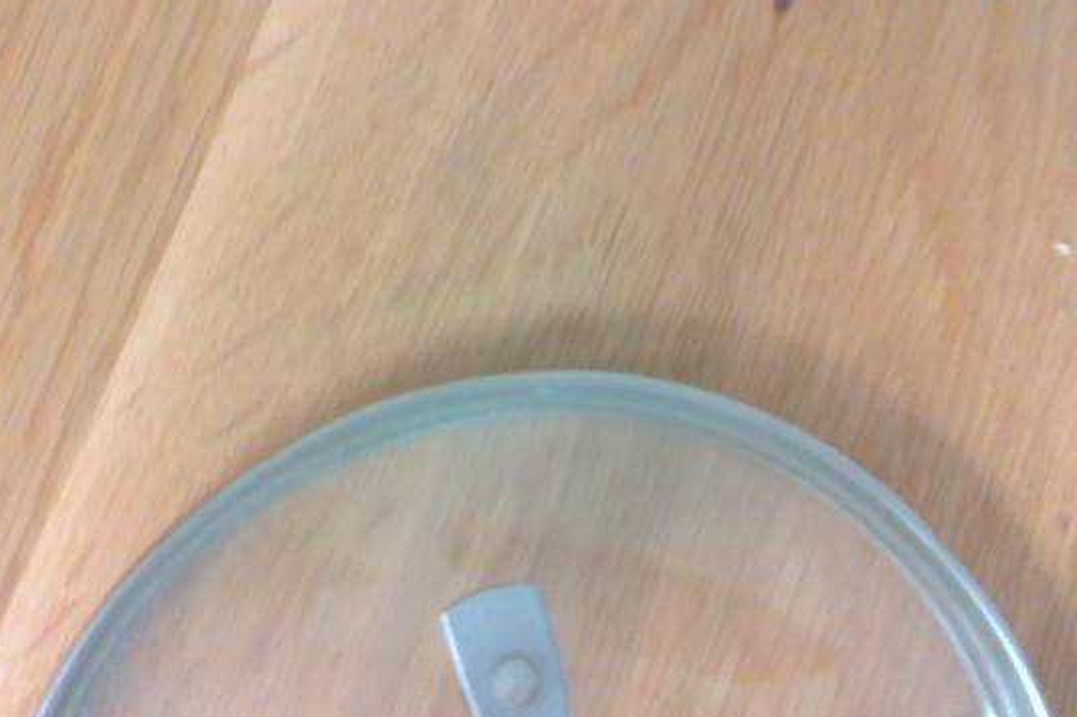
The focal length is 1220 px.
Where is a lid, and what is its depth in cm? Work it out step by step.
Location: (778, 653)
Endpoints: (110, 598), (985, 598)
Span in the image = 985 − 110 = 875 px
Physical span ≈ 13.7 cm
Distance from the camera = focal length × physical span / span in the image = 1220 × 13.7 / 875 = 19.1 cm
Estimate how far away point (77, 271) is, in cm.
19.0
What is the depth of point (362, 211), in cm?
19.5
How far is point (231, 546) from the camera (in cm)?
18.9
